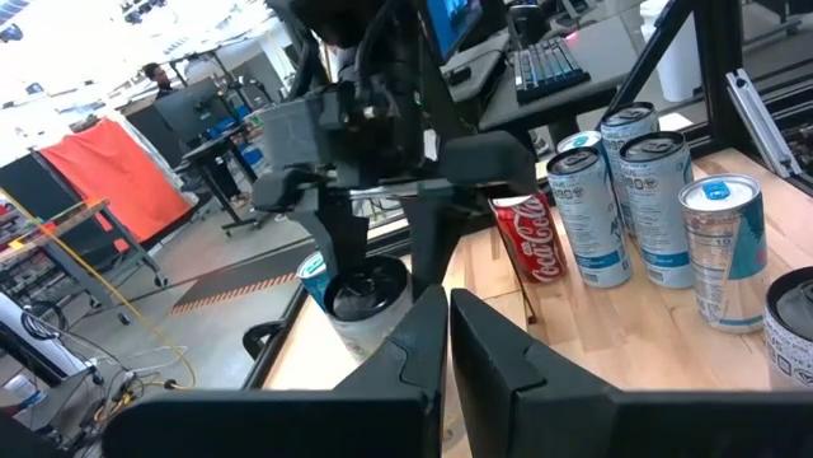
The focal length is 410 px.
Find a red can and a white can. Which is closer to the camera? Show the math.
Red can: pixel (526, 224), depth ≈ 47.2 cm
White can: pixel (656, 159), depth ≈ 35.9 cm
Compare the depths: 35.9 < 47.2
Closer to the camera: white can
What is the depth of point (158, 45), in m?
4.928
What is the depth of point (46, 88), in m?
4.665
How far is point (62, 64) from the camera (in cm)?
466.5
